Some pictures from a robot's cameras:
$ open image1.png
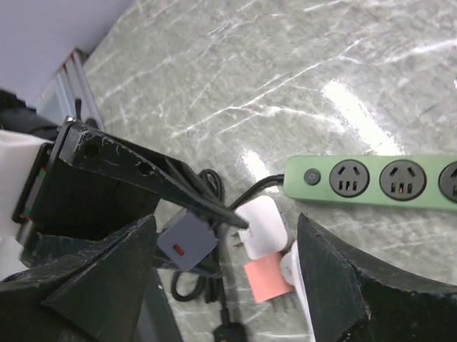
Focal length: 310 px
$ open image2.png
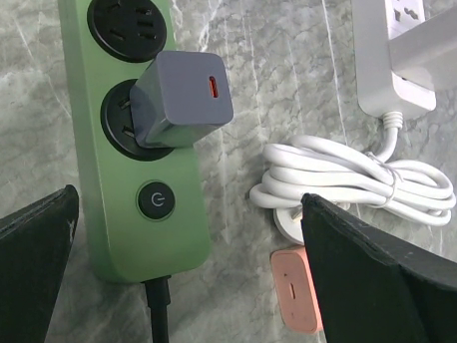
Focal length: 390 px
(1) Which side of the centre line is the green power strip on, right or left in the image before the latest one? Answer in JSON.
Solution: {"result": "right"}
